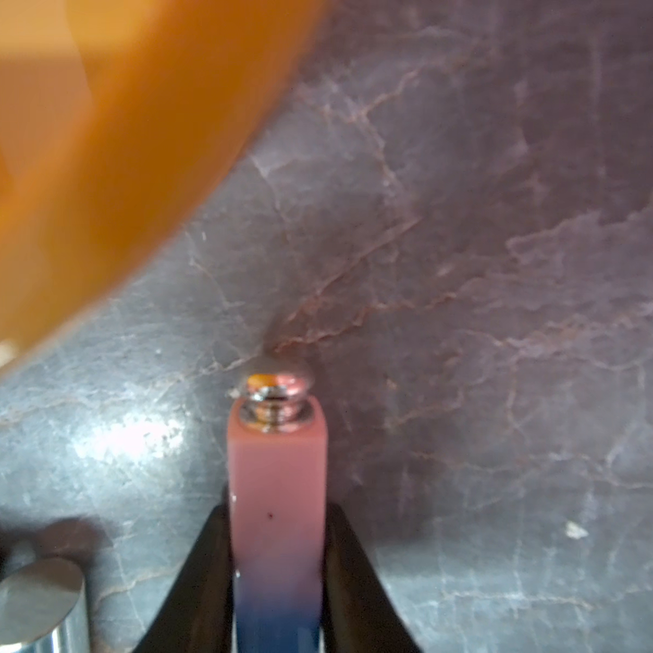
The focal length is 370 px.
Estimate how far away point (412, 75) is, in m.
0.075
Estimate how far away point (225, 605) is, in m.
0.073
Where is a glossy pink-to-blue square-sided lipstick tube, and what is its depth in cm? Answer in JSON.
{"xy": [278, 429], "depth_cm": 7.2}
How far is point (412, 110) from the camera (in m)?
0.077
